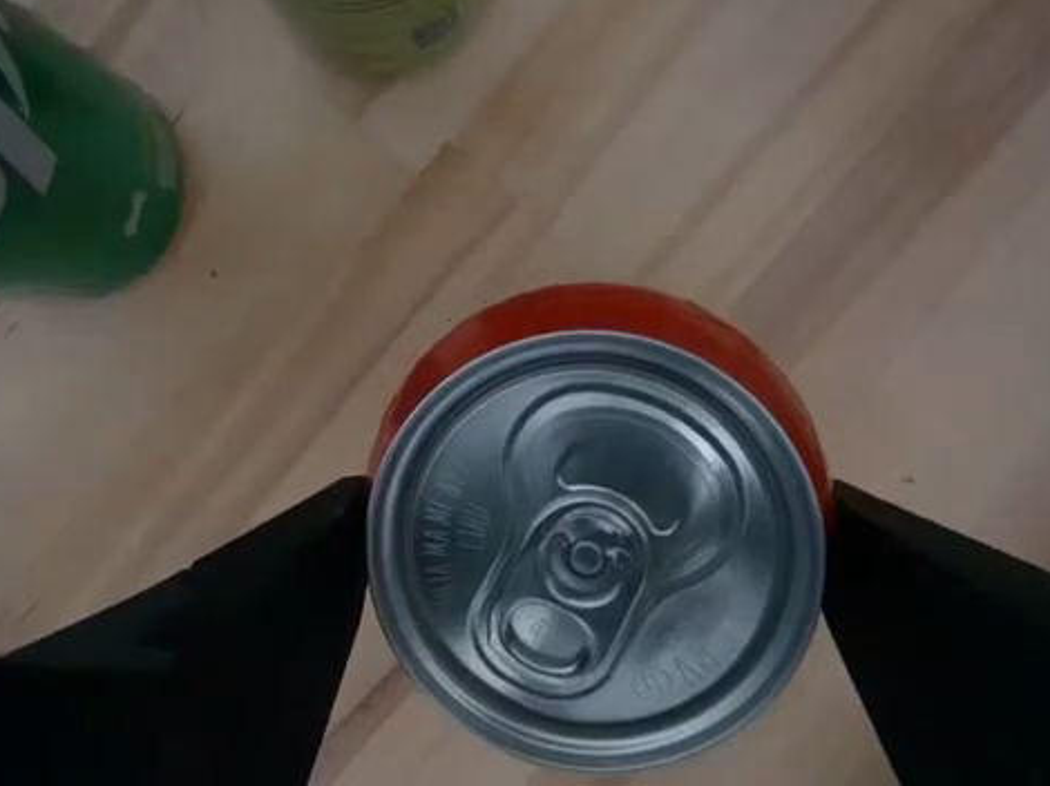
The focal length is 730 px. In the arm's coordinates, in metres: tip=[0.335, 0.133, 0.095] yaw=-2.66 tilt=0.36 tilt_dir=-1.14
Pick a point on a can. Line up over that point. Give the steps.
Can: pixel (599, 505)
Going straight down, the gripper lands at: (594, 516)
Error right in the image: about -0.002 m
Error up in the image: about 0.005 m
Image right, in the arm's axes = (cos(yaw), sin(yaw)) = (cos(-2.66), sin(-2.66)) = (-0.886, -0.463)
Image up, in the arm's axes = (-sin(yaw), cos(yaw)) = (0.463, -0.886)
Move = error right * image right + error up * image up = -0.002 * (-0.886, -0.463) + 0.005 * (0.463, -0.886) = (0.004, -0.004) m
New position = tip + move = (0.335, 0.133) + (0.004, -0.004) = (0.339, 0.129) m
Length of the move = sqrt(0.004^2 + (-0.004)^2) = 0.006 m
Lined up already (within 0.02 m)? 0.006 < 0.02, so yes
